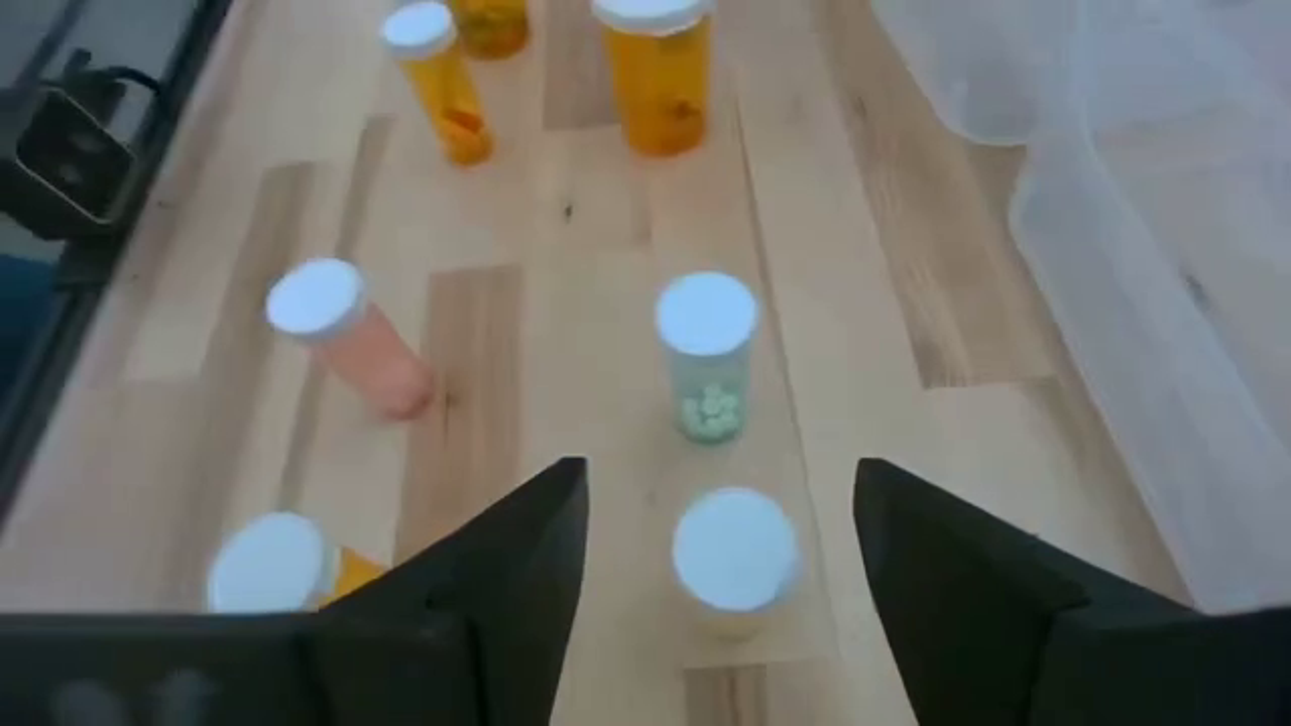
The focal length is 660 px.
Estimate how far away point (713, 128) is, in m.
0.30
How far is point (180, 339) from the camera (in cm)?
26.4
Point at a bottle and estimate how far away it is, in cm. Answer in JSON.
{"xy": [319, 311], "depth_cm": 18.3}
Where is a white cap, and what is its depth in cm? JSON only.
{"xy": [733, 537], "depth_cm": 14.5}
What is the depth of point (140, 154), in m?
0.31
